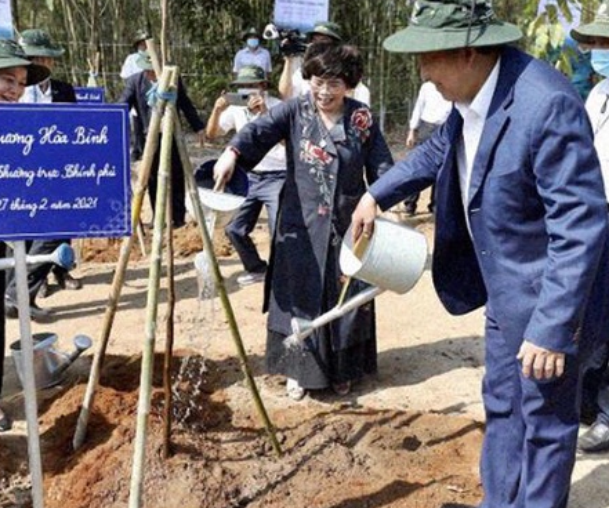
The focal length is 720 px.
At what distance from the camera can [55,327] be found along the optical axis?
447 cm

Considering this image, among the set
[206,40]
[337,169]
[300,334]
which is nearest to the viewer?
[300,334]

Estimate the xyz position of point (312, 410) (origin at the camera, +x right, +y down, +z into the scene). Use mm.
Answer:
(38, 728, 3362)

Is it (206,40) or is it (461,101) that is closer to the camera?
(461,101)

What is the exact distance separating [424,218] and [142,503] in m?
5.04

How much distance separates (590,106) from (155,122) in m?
1.91

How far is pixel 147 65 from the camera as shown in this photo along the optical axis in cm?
647

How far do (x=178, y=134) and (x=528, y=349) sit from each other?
131 centimetres

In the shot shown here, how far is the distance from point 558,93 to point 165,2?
119 centimetres

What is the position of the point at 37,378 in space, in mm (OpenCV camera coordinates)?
(-1291, 605, 3489)

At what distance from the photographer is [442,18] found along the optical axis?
1.96 meters

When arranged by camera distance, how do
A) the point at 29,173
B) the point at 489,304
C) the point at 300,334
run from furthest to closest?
the point at 300,334 > the point at 489,304 > the point at 29,173

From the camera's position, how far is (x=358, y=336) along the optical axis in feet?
11.6

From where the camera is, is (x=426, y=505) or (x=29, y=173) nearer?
(x=29, y=173)

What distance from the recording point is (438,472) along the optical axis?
9.32ft

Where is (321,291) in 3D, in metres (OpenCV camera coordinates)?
(0.08, 0.18, 3.42)

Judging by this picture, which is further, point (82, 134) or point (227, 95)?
point (227, 95)

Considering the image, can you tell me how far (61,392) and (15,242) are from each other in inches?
70.4

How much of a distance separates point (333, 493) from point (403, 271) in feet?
2.81

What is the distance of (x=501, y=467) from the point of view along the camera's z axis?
93.9 inches

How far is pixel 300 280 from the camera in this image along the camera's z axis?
3443 millimetres

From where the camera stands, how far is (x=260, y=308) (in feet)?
15.7

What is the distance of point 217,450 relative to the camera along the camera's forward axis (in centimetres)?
287
